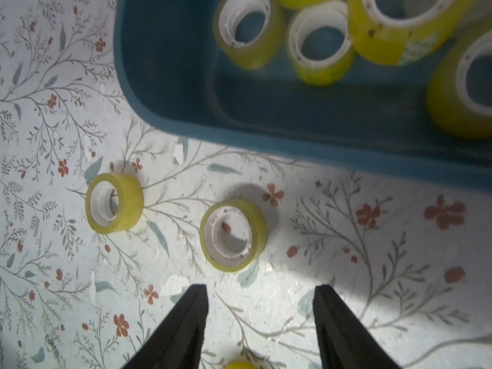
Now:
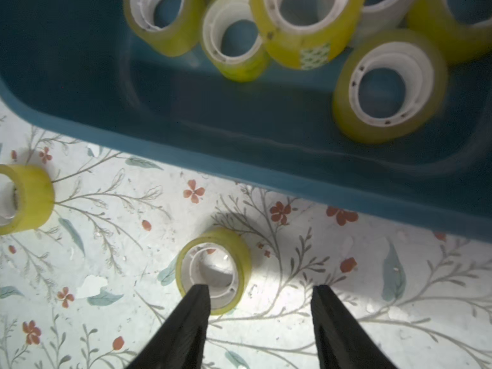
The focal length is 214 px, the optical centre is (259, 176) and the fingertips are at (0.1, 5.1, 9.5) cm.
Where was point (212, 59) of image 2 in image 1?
[296, 65]
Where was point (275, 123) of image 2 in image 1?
[360, 123]
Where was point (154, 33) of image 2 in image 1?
[239, 48]
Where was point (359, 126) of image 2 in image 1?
[467, 116]
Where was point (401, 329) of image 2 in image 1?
out of view
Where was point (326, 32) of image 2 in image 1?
[438, 20]
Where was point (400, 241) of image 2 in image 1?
out of view
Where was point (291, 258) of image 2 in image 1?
[383, 265]
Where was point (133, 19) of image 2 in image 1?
[221, 38]
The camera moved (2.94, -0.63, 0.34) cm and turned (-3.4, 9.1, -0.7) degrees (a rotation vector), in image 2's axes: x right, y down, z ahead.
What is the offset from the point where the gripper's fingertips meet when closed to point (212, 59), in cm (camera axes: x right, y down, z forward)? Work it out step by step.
Same point in image 1: (296, 65)
Lens distortion: small
Corrected for the turn = (296, 65) rotated by (3.4, -9.1, 0.7) degrees = (264, 50)
Parallax in x = 264 - 212 = 52 px
Pixels from centre = 264 - 259 = 5 px
Depth = (focal length × move right - pixels from centre × move ahead) / parallax = (214 × 2.94 - 5 × 0.34) / 52 = (629.16 - 1.7) / 52 = 627.46 / 52 = 12.1 cm
Right of the camera ≈ -2.6 cm
Down from the camera ≈ -6.2 cm
Offset = (right, down, depth) - fingertips = (-2.6, -6.2, 12.1) - (0.1, 5.1, 9.5) = (-2.7, -11.3, 2.6) cm
Would closing now pinch that exact spot? no
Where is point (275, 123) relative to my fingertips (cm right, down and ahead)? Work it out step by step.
Same point in image 1: (360, 123)
Lens distortion: small
Corrected for the turn = (360, 123) rotated by (3.4, -9.1, 0.7) degrees = (323, 114)
Parallax in x = 323 - 275 = 48 px
Pixels from centre = 323 - 259 = 64 px
Depth = (focal length × move right - pixels from centre × move ahead) / parallax = (214 × 2.94 - 64 × 0.34) / 48 = (629.16 - 21.76) / 48 = 607.4 / 48 = 12.7 cm
Right of the camera ≈ 1.0 cm
Down from the camera ≈ -2.9 cm
Offset = (right, down, depth) - fingertips = (1.0, -2.9, 12.7) - (0.1, 5.1, 9.5) = (0.9, -8.0, 3.2) cm
Would closing now pinch that exact spot? no
